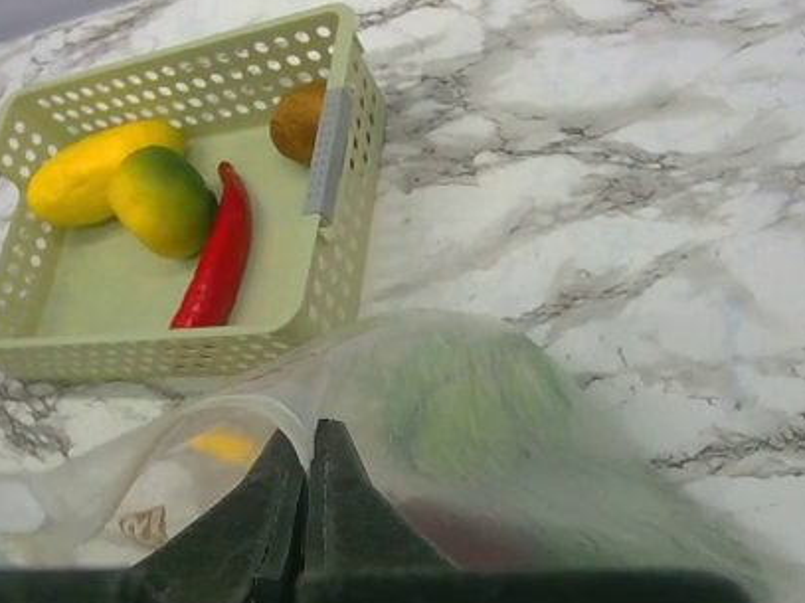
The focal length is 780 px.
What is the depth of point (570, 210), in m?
0.427
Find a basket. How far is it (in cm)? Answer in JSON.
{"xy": [155, 348], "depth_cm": 43.7}
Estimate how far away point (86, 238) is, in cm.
59.7
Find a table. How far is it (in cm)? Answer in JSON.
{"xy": [740, 135], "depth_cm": 40.1}
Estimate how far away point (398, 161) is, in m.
0.493
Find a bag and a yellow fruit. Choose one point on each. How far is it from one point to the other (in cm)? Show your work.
Bag: at (560, 459), depth ≈ 36.1 cm
Yellow fruit: at (95, 176), depth ≈ 53.9 cm
Difference in the image plane ≈ 32.2 cm
Depth difference = 53.9 − 36.1 = 17.8 cm
Straight-line distance = √(difference in the image plane² + depth difference²) = √(32.2² + 17.8²) = 36.8 cm
